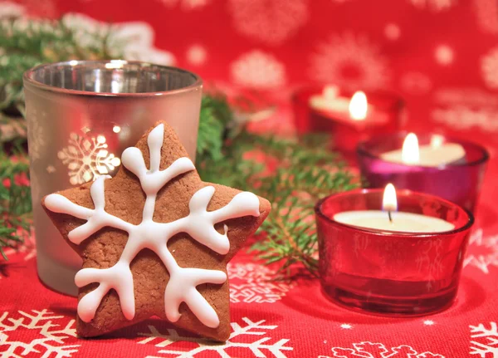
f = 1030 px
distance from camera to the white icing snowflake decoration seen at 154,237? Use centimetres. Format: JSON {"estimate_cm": 30.5}
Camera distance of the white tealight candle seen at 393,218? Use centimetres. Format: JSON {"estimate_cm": 35.9}
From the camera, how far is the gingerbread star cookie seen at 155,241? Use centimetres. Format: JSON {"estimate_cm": 30.6}
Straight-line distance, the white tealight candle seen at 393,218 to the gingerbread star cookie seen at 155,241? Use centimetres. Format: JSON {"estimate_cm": 9.5}
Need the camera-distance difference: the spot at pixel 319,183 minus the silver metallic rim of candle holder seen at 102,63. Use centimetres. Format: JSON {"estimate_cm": 6.1}
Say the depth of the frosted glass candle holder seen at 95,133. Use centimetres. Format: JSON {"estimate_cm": 32.0}
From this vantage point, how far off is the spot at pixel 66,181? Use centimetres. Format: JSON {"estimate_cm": 32.8}
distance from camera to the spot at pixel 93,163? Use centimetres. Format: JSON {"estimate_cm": 32.3}
